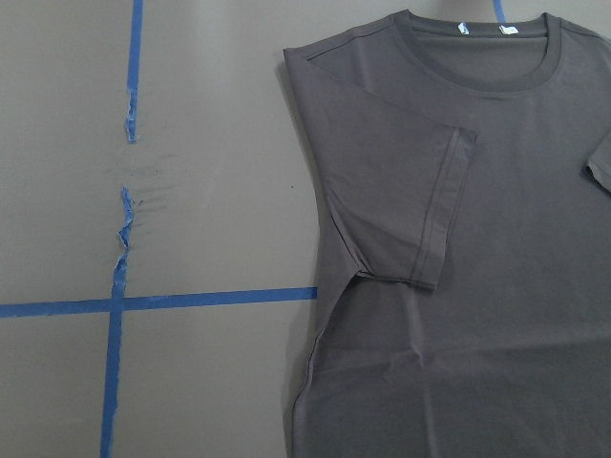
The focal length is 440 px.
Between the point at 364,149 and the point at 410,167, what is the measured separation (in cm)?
4.6

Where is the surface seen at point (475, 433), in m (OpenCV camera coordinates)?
(0.129, 0.154, 0.337)

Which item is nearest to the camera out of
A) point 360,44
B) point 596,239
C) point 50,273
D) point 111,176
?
point 50,273

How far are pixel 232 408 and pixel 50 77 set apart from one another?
340 mm

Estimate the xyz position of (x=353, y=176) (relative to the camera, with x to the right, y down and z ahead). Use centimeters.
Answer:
(4.4, -5.0, 40.6)

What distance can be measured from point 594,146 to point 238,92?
36.3 centimetres

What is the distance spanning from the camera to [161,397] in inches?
12.72

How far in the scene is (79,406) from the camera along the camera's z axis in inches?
12.39

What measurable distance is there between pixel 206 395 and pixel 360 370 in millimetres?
117

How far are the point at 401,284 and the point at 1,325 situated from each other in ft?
1.018

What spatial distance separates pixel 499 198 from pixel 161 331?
0.319 m

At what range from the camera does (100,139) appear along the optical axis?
39.3cm

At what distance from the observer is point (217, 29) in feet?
1.490

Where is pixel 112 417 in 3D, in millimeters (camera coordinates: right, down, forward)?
(-137, 132, 315)

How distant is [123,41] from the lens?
0.435m

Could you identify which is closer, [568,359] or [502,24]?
[568,359]

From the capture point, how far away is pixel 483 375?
354mm

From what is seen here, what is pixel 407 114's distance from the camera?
1.447 feet

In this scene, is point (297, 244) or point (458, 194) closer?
point (297, 244)

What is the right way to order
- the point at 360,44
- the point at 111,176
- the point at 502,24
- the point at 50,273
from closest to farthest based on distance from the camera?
the point at 50,273
the point at 111,176
the point at 360,44
the point at 502,24

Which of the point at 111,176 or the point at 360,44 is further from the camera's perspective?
the point at 360,44

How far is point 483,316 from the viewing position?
1.217 ft

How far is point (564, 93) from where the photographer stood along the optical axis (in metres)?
0.474
